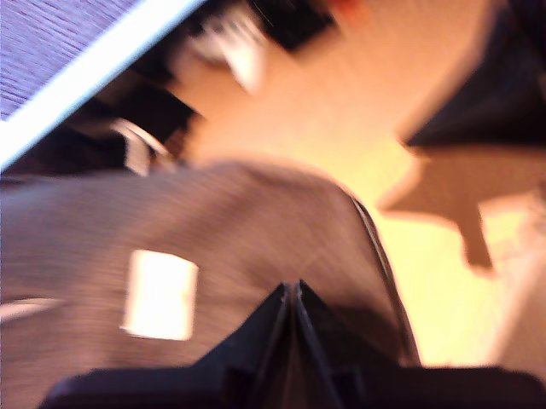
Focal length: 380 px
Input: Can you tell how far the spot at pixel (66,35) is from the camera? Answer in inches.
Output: 16.7 inches, roughly.
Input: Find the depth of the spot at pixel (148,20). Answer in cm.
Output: Close to 47.5 centimetres.
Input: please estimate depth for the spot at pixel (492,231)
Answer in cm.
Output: It's roughly 42.9 centimetres from the lens.
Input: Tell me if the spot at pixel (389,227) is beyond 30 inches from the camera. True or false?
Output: false
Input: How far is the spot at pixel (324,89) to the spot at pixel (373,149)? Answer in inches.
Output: About 6.1 inches.
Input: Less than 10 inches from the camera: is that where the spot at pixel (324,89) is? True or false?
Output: false
